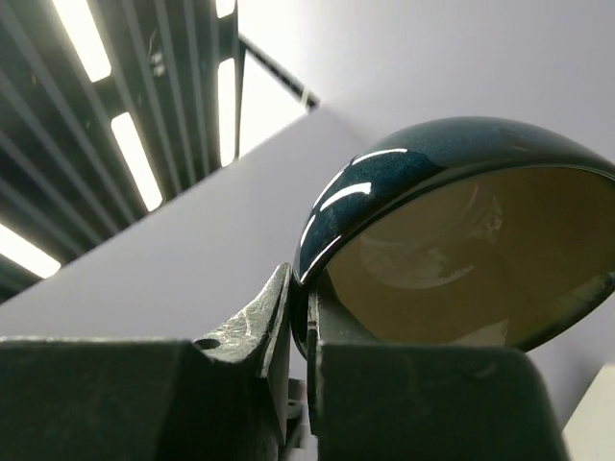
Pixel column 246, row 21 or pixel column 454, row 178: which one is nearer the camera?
Pixel column 454, row 178.

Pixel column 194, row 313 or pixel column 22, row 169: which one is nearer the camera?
Pixel column 194, row 313.

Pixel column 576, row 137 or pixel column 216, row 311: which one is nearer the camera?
Pixel column 576, row 137.

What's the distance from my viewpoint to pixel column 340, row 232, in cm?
11.1 cm.

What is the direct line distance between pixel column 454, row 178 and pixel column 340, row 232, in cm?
3.5 cm.

